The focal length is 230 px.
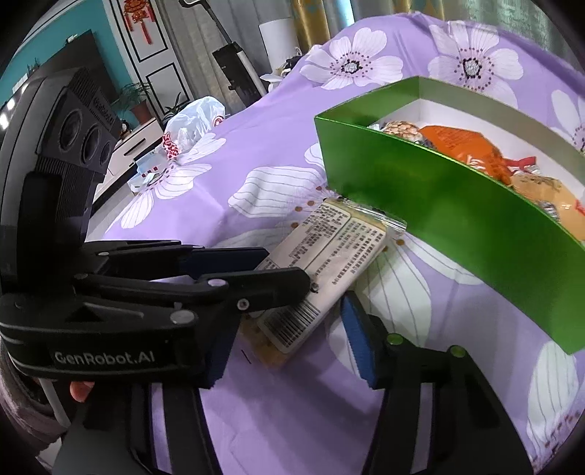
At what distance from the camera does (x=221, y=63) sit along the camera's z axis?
35.37 inches

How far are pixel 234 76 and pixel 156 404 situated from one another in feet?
4.475

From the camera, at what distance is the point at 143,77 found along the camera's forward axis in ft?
4.319

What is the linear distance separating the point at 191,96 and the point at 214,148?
2206mm

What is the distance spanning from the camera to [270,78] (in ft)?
1.686

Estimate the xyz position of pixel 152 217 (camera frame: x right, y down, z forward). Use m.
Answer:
(-0.172, -0.026, 0.234)

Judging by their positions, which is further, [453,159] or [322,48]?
[322,48]

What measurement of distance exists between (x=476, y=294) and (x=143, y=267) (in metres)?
0.206

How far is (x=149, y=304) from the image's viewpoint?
0.061 meters

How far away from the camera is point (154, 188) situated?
0.281 m

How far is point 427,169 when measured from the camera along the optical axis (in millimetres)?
102

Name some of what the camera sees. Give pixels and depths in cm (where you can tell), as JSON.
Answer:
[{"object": "teal wall", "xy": [44, 48]}, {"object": "white cabinet", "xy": [128, 145], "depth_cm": 140.0}]

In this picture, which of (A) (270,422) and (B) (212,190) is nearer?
(A) (270,422)

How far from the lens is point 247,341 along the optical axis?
4.55 inches

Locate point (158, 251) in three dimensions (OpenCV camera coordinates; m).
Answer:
(-0.080, 0.007, 0.115)

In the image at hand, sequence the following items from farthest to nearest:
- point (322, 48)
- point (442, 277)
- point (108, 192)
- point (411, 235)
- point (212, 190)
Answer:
point (108, 192), point (322, 48), point (212, 190), point (411, 235), point (442, 277)

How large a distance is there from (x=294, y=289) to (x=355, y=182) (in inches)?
3.91

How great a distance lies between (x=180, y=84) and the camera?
164.5 cm
